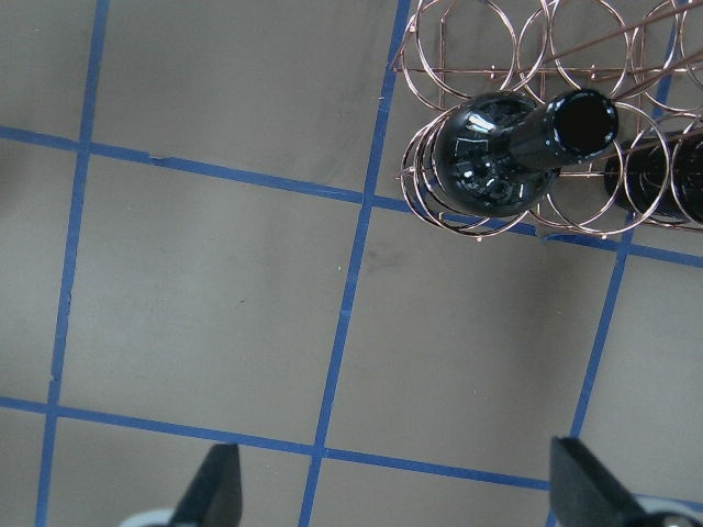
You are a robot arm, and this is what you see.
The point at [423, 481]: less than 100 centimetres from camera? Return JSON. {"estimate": true}
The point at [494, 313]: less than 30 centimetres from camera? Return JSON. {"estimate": false}
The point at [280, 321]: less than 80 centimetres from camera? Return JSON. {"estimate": true}
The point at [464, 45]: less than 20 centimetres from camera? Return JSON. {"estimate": false}
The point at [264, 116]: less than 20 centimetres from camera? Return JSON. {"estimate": false}
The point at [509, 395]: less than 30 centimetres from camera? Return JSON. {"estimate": false}
